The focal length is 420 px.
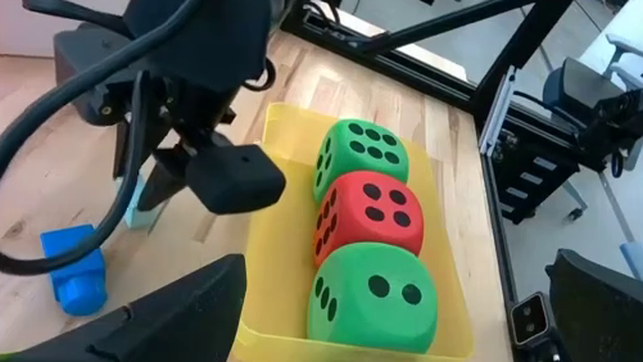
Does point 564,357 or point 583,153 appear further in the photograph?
point 583,153

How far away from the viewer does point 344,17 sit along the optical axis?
0.80 meters

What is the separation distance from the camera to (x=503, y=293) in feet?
1.48

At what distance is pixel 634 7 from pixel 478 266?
3726 millimetres

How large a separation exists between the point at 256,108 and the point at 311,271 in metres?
0.24

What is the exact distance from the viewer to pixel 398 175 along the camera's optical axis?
0.41m

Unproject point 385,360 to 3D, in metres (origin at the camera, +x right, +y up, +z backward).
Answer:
(0.047, -0.130, -0.294)

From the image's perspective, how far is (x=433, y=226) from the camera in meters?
0.40

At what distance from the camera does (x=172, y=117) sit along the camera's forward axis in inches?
10.95

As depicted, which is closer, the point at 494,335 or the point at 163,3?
the point at 163,3

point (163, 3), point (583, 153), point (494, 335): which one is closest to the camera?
point (163, 3)

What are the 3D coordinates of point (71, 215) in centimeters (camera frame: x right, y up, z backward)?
(-20.2, -2.8, -35.2)

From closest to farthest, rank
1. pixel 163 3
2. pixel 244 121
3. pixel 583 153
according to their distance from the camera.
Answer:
pixel 163 3 < pixel 244 121 < pixel 583 153

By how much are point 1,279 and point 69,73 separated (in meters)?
0.17

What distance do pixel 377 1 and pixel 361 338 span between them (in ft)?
3.40

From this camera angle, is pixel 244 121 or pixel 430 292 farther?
pixel 244 121

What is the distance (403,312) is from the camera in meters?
0.29

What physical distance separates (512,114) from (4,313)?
2.472 ft

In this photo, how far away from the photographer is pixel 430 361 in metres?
0.29

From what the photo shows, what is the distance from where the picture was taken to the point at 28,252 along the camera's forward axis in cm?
32.1

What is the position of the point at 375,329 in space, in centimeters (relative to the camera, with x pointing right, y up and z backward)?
(3.7, -10.0, -27.6)

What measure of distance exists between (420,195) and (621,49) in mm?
2290

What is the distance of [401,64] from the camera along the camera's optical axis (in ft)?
2.44
